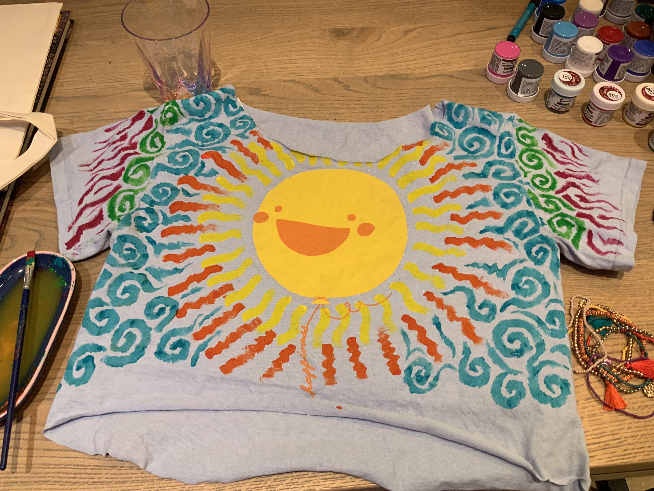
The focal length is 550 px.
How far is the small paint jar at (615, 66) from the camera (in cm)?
84.9
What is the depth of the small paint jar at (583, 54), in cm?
85.9
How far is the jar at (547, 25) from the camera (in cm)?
90.0
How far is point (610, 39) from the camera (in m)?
0.85
